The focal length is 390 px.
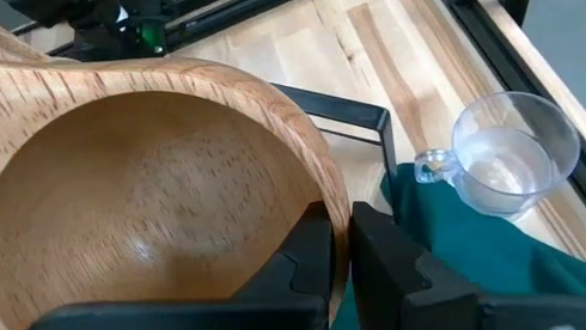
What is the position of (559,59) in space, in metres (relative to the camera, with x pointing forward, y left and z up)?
(1.247, -0.887, 0.353)

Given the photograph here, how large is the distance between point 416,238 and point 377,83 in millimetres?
174

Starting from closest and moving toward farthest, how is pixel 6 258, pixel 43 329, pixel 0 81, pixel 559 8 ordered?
1. pixel 43 329
2. pixel 0 81
3. pixel 6 258
4. pixel 559 8

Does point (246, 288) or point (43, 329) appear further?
point (246, 288)

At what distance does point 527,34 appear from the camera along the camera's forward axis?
4.297ft

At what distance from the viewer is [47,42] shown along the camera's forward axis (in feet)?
1.852

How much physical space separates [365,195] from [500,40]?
19.5 cm

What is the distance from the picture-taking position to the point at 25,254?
115 mm

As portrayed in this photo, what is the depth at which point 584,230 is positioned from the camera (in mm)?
280

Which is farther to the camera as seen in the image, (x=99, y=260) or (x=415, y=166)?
(x=415, y=166)

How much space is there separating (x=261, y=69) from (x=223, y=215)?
329 mm

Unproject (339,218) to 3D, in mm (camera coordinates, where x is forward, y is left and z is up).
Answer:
(92, -11, -12)

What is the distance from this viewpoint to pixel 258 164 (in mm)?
122

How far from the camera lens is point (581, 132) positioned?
0.301 meters

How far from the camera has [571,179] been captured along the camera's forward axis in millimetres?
297

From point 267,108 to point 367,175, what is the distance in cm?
27.7

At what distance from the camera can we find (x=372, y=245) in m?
0.077
